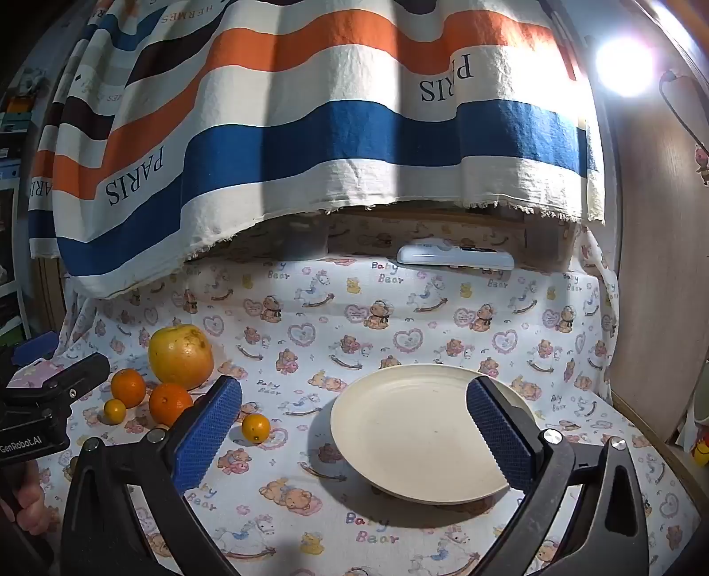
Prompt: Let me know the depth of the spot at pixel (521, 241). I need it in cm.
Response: 35.2

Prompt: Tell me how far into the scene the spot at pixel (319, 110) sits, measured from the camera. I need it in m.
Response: 0.220

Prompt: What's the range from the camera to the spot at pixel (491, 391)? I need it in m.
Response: 0.085

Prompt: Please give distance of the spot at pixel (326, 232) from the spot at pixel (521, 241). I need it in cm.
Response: 29.1

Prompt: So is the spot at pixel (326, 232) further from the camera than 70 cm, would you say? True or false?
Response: false

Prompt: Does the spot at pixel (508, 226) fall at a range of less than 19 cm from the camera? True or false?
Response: false

